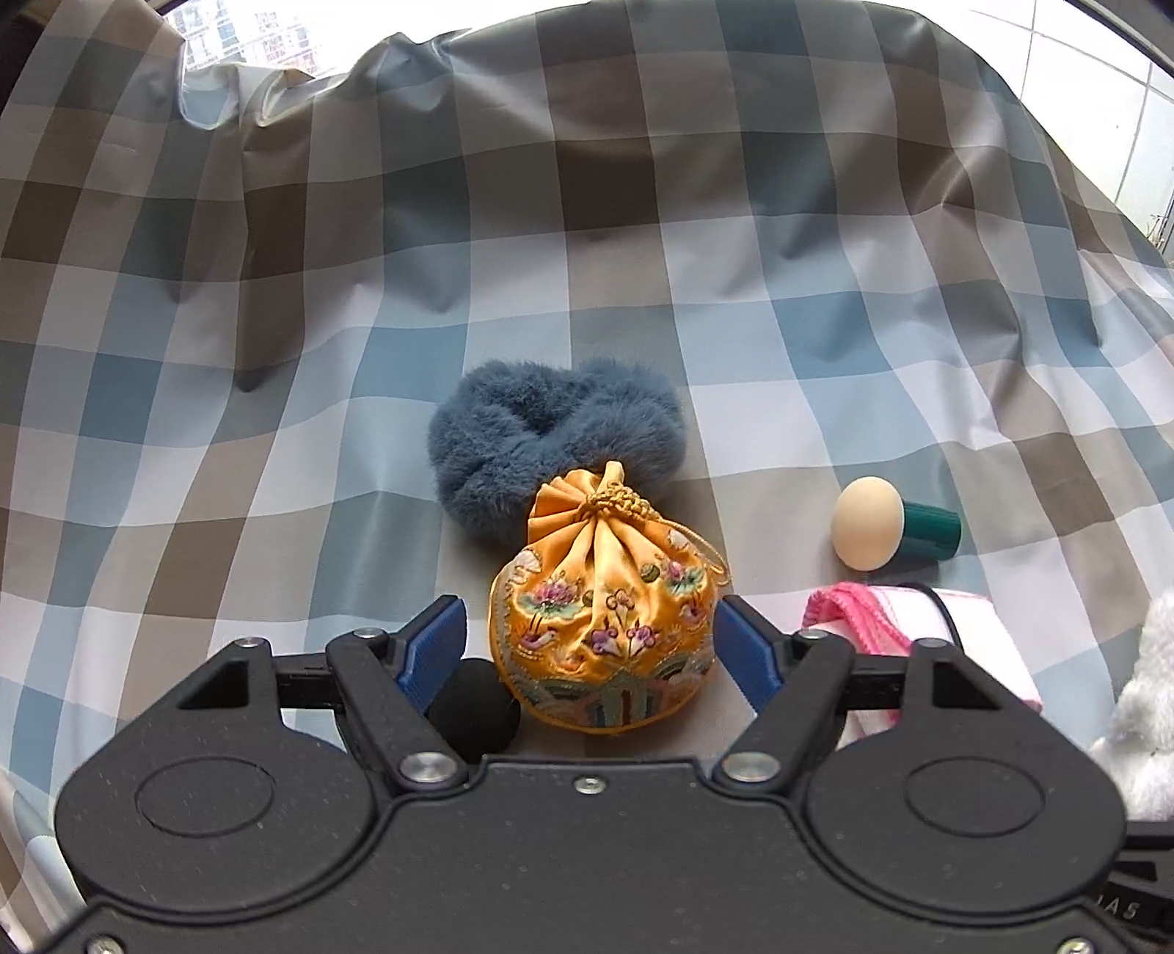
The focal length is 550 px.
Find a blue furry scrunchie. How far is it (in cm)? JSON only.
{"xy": [551, 433], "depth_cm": 22.3}
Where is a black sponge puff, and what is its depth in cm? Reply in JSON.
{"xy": [475, 720], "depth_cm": 16.8}
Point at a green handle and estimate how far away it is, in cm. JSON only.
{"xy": [933, 532], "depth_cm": 19.4}
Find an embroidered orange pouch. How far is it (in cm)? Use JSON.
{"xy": [606, 646], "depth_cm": 15.7}
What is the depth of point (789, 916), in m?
0.04
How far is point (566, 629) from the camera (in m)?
0.16
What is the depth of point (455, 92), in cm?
28.9
